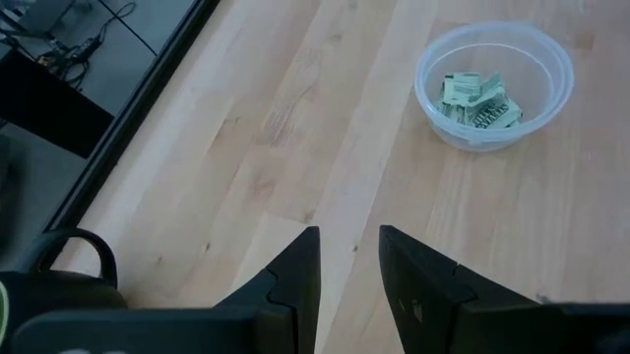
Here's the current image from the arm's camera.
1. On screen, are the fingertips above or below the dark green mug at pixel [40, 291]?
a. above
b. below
a
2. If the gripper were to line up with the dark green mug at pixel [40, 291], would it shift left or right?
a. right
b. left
b
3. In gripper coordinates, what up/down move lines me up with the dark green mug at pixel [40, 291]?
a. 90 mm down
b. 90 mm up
a
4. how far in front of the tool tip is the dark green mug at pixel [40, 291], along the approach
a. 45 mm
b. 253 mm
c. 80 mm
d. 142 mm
c
